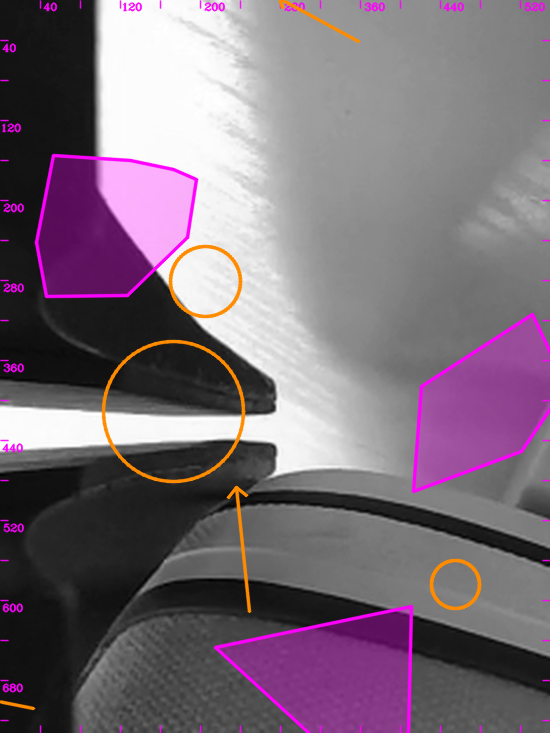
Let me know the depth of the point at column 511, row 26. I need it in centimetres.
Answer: 11.7 centimetres.
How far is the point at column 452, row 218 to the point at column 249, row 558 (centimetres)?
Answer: 5.9 centimetres.
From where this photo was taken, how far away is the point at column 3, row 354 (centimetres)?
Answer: 6.8 centimetres.
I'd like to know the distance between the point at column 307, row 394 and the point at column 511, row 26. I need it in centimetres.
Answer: 7.2 centimetres.
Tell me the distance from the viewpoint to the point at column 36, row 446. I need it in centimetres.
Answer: 20.8 centimetres.
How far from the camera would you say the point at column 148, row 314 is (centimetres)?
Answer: 9.0 centimetres.
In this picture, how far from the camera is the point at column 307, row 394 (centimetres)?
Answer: 16.4 centimetres.
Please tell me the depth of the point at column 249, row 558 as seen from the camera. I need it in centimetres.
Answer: 10.6 centimetres.
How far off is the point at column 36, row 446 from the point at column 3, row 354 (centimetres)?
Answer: 14.6 centimetres.
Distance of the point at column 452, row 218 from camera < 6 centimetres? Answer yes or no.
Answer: No.
